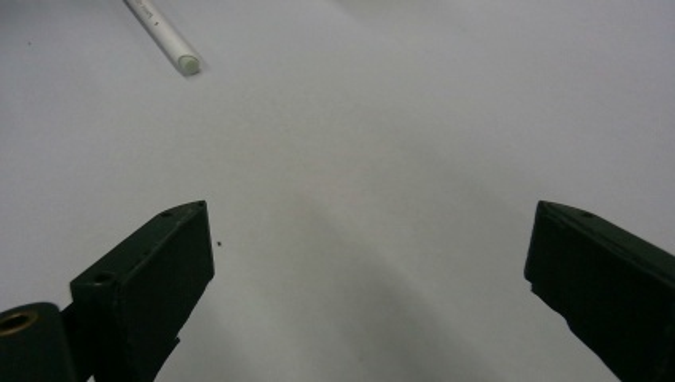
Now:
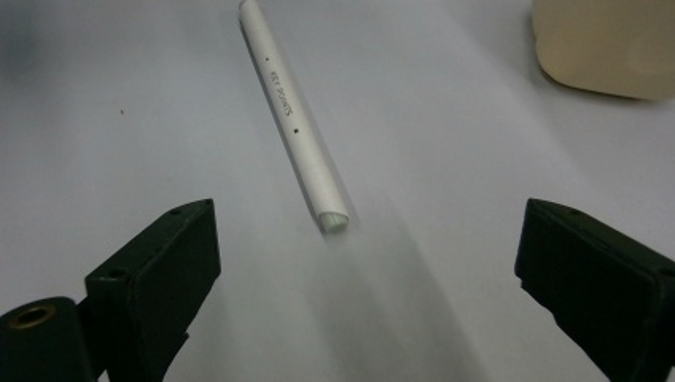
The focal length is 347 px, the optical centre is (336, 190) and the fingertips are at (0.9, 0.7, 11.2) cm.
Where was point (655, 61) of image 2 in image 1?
out of view
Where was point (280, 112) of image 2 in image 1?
[146, 19]
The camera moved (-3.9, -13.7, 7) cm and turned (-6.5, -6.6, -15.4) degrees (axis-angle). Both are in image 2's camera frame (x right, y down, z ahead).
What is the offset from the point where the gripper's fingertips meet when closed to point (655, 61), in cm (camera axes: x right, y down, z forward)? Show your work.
In image 1: out of view, so can't triangulate
Depth ≈ 16.3 cm
Right of the camera = (x − centre x) × depth / focal length = (655 − 336) × 16.3 / 347 = 15.0 cm
Down from the camera = (y − centre y) × depth / focal length = (61 − 190) × 16.3 / 347 = -6.1 cm
From the fingertips = (right, down, depth) − fingertips = (15.0, -6.1, 16.3) − (0.9, 0.7, 11.2) = (14.1, -6.8, 5.1) cm
Between the fingers? no
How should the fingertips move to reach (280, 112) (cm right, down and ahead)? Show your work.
In image 1: (146, 19)
Lens distortion: small
Without the rotation = (146, 19) rotated by (6.5, 6.6, 15.4) degrees = (241, -64)
Disparity in y = -64 − 112 = -176 px
Pixels from centre = -64 − 190 = -254 px
Depth = (focal length × move down − pixels from centre × move ahead) / disparity = (347 × (-13.7) − (-254) × 7) / (-176) = (-4753.9 − (-1778)) / (-176) = -2975.9 / (-176) = 16.9 cm
Right of the camera = (x − centre x) × depth / focal length = (280 − 336) × 16.9 / 347 = -2.7 cm
Down from the camera = (y − centre y) × depth / focal length = (112 − 190) × 16.9 / 347 = -3.8 cm
From the fingertips = (right, down, depth) − fingertips = (-2.7, -3.8, 16.9) − (0.9, 0.7, 11.2) = (-3.6, -4.5, 5.7) cm
Between the fingers? no
